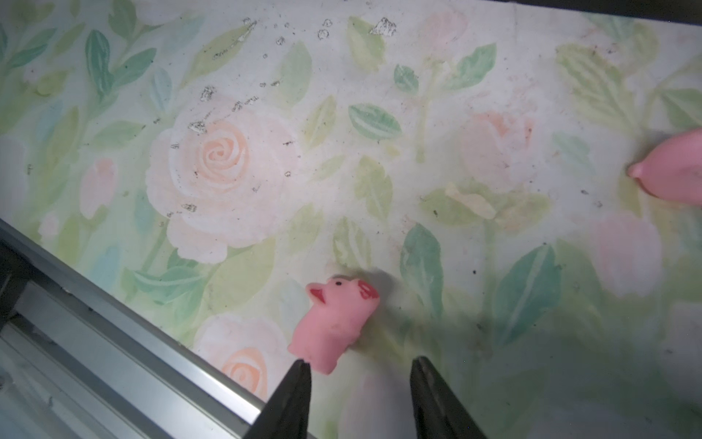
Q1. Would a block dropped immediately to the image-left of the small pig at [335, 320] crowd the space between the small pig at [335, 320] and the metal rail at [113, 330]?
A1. Yes

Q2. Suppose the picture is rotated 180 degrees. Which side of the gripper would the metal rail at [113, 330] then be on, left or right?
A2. Right

